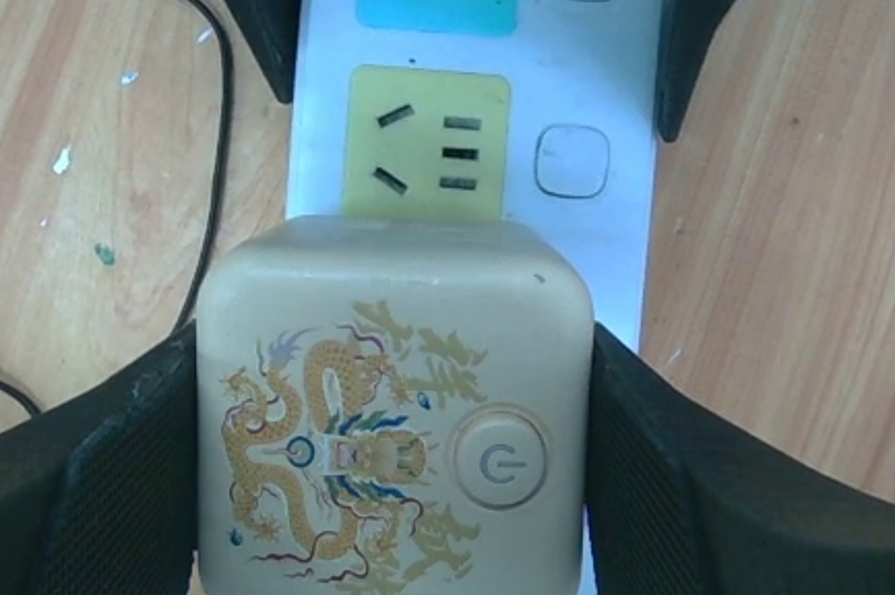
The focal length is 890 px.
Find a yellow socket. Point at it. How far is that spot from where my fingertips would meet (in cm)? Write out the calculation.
Where the fingertips would meet: at (396, 346), depth: about 14.9 cm
Yellow socket: at (433, 141), depth: about 18.8 cm
Ahead = object depth - fingertip depth = 18.8 - 14.9 = 3.9 cm
Right of the fingertips: about 0.6 cm
Down from the fingertips: about -3.8 cm
Straight-line distance = sqrt(ahead^2 + right^2 + down^2) = sqrt(3.9^2 + 0.6^2 + (-3.8)^2) = 5.5 cm
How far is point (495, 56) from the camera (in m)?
0.187
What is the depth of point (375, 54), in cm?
18.6
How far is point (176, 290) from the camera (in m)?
0.221
